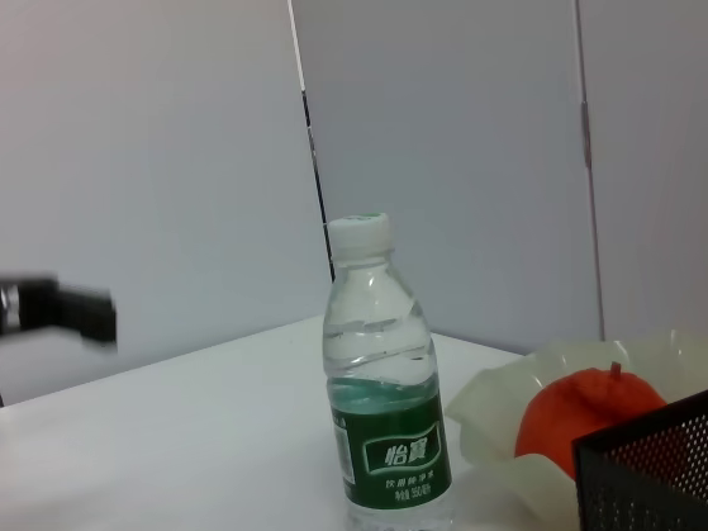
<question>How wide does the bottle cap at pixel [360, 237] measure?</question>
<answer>About 0.8 inches.</answer>
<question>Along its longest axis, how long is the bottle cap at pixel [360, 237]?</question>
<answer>About 1.2 inches.</answer>
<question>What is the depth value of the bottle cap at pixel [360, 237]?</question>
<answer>About 14.7 inches.</answer>
